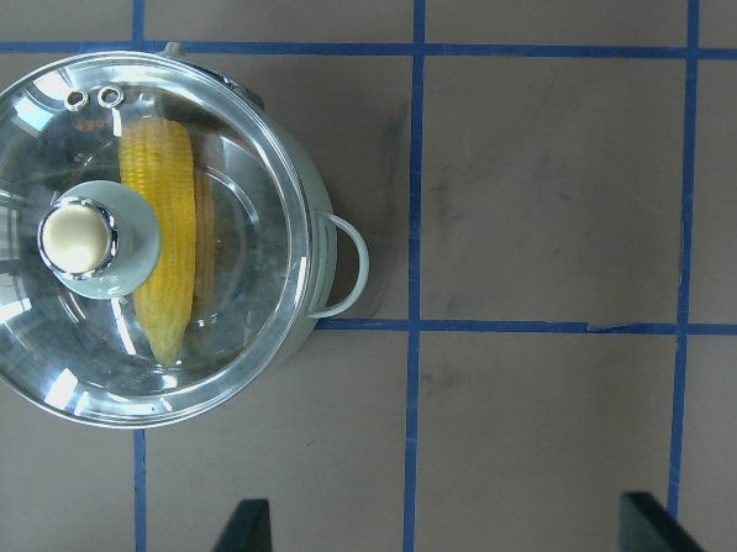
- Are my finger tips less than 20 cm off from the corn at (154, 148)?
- No
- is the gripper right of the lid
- Yes
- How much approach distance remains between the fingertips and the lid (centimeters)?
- Roughly 18.9 cm
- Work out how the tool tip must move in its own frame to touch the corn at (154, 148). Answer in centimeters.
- 18.6 cm left; 14.0 cm up; 26.0 cm forward
